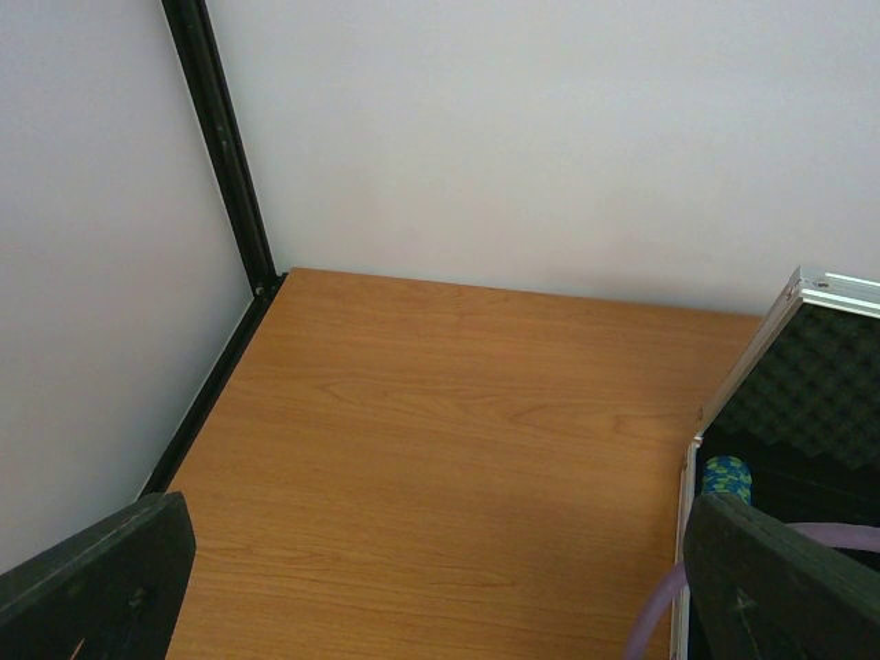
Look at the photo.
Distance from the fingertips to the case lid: 16.7 inches.
